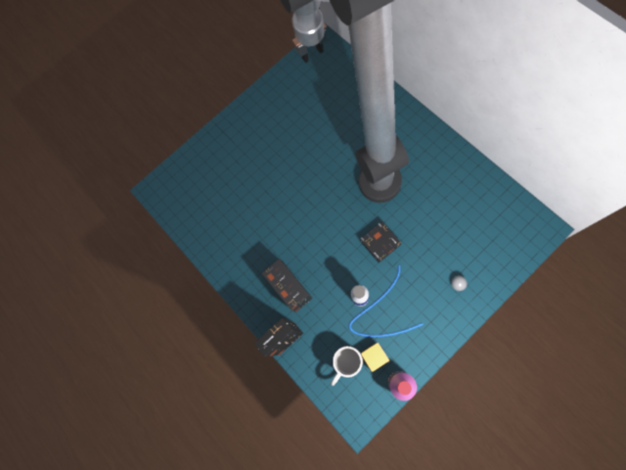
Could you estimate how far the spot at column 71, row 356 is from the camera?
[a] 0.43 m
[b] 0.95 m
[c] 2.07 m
c
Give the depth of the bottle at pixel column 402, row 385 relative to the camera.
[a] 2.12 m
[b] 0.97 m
b
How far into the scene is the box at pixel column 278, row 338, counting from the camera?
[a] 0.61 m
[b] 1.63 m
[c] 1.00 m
c
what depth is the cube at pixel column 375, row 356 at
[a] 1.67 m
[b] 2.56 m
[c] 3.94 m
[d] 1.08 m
d
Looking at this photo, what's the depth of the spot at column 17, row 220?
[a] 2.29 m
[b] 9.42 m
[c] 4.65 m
a
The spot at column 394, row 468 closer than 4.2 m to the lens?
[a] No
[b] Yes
b
